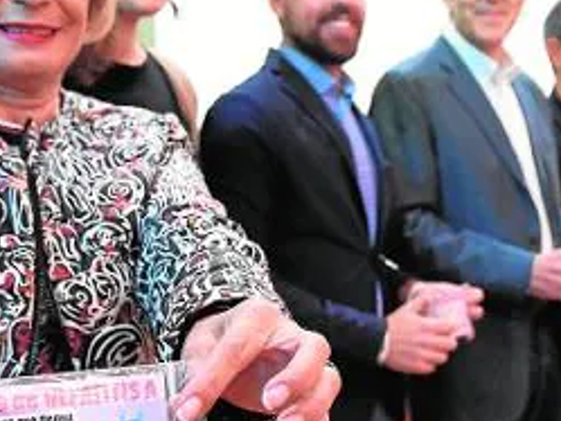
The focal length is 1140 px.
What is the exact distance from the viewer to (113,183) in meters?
1.23

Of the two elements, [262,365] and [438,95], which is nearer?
[262,365]

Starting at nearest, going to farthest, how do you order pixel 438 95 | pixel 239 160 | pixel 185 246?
1. pixel 185 246
2. pixel 239 160
3. pixel 438 95

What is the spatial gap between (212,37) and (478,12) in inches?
56.2

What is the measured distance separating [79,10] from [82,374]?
0.52m

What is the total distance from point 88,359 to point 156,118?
1.07 feet

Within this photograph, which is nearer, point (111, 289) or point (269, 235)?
point (111, 289)

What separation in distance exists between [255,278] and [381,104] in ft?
5.57

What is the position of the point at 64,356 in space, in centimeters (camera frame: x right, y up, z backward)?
(-22, -15, -117)

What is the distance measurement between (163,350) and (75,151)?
238mm

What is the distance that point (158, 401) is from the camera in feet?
3.12

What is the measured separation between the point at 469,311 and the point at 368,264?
257 mm

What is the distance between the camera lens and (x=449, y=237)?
2.71 metres

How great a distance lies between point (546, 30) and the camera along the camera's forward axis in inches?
145

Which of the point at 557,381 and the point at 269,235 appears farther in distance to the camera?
the point at 557,381

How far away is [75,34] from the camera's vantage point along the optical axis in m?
1.32

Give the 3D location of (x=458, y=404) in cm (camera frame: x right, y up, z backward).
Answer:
(41, -45, -261)

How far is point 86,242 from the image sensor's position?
3.90 feet

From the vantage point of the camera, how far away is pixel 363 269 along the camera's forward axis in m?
2.28

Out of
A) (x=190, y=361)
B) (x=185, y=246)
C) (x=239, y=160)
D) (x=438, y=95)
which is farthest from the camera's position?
(x=438, y=95)

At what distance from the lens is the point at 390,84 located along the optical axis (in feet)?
9.31

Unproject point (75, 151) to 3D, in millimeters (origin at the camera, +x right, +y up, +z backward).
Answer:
(-221, 64, -1247)

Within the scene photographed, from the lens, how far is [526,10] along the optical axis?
195 inches
